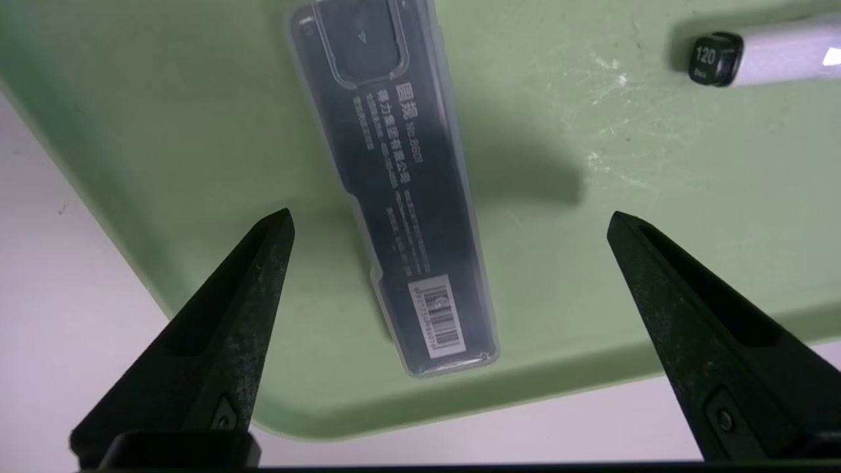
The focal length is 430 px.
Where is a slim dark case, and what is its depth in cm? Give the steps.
Pixel: (407, 217)
Edge pixels: (346, 193), (466, 170)
Span in the image = sqrt((466 - 346)^2 + (193 - 170)^2) = 122 px
Actual span ≈ 3.4 cm
Distance from the camera = focal length * actual span / span in the image = 430 * 3.4 / 122 = 12.0 cm
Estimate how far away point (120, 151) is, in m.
0.122
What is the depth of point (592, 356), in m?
0.174
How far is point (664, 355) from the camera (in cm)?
9.8
